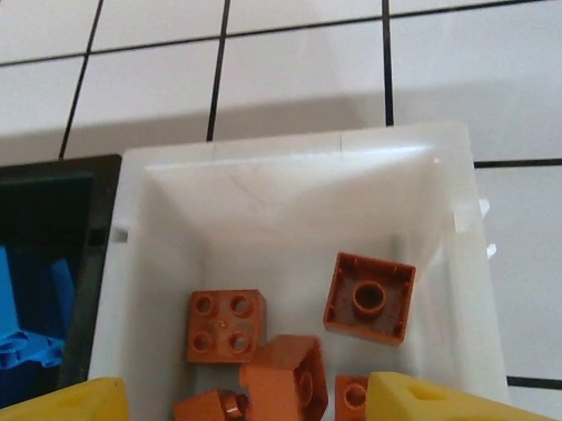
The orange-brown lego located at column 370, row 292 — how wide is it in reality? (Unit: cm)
3.2 centimeters
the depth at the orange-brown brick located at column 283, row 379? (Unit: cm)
15.7 centimeters
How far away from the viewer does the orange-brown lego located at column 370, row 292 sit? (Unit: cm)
18.3 centimeters
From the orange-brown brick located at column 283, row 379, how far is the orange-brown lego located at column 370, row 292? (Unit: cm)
5.5 centimeters
